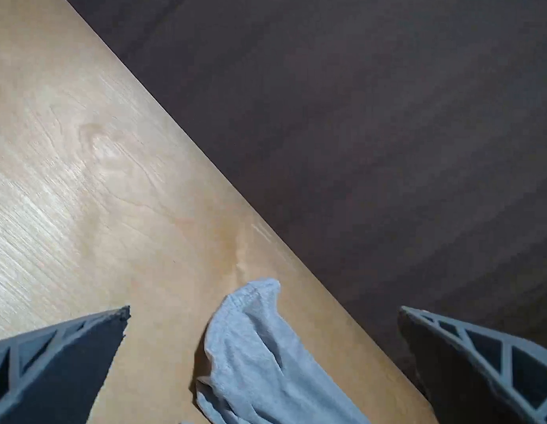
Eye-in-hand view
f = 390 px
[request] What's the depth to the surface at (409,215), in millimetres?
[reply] Somewhere near 1186 mm.
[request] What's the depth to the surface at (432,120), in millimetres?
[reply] Somewhere near 1050 mm.
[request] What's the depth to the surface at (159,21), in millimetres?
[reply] Somewhere near 949 mm.
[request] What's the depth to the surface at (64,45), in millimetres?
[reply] Somewhere near 392 mm.
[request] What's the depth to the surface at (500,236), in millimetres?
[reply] Somewhere near 1212 mm.
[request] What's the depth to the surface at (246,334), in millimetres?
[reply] Somewhere near 355 mm.
